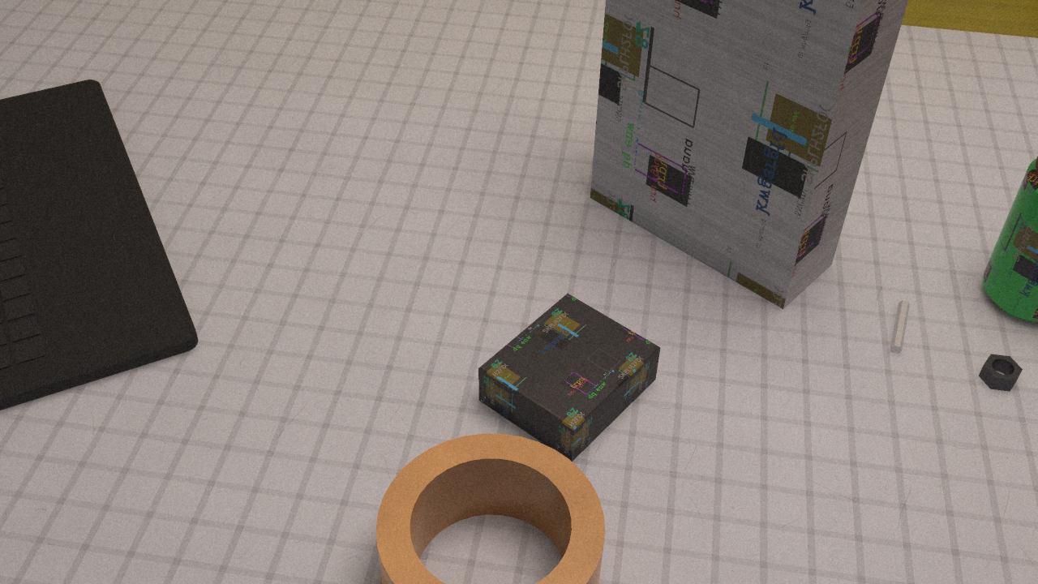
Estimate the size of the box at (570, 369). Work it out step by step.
Physical size ≈ 8.4 cm
Opposite edges: (515, 424), (618, 323)
Size in the image = √((618 - 515)² + (424 - 323)²) = 144 px
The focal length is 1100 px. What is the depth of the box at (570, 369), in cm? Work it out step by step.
Distance from the camera = focal length × physical size / size in the image = 1100 × 8.4 / 144 = 64.2 cm
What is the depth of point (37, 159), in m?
0.77
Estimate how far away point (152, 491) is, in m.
0.58
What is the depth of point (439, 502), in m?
0.55
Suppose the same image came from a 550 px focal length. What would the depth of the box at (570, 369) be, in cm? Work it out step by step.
Distance from the camera = focal length × physical size / size in the image = 550 × 8.4 / 144 = 32.1 cm
